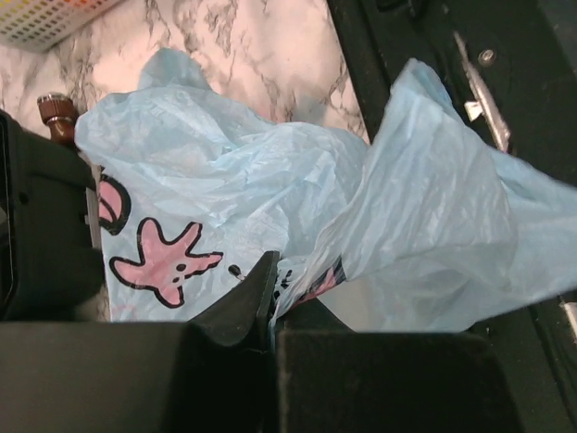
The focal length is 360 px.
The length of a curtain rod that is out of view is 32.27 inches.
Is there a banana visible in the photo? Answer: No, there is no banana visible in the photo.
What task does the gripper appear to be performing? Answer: Handling a plastic bag
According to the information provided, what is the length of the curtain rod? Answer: 32.27 inches
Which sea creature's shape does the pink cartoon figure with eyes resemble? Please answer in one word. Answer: Starfish
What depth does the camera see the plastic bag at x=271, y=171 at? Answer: Somewhere near 16.6 cm.
